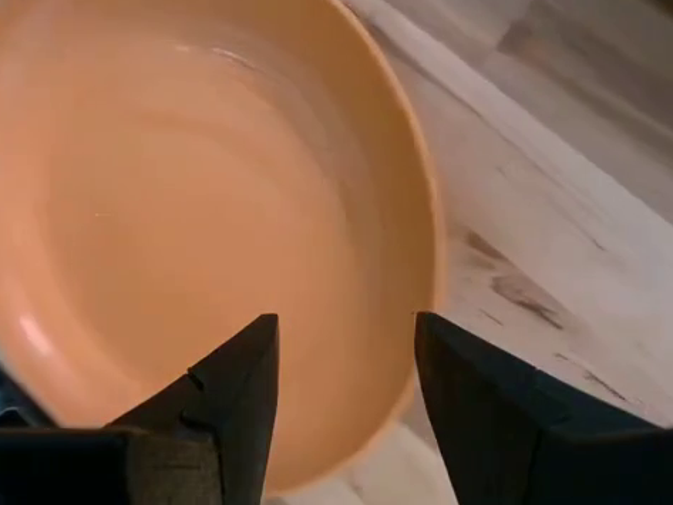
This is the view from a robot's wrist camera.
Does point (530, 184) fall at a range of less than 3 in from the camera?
no
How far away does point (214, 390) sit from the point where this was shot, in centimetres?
Looks like 6.6 cm.
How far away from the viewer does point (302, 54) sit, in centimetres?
Estimated at 17.6 cm.
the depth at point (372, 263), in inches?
Looks like 7.7 in.
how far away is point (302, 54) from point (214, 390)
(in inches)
~5.8 in
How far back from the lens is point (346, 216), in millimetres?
Somewhere near 197 mm.
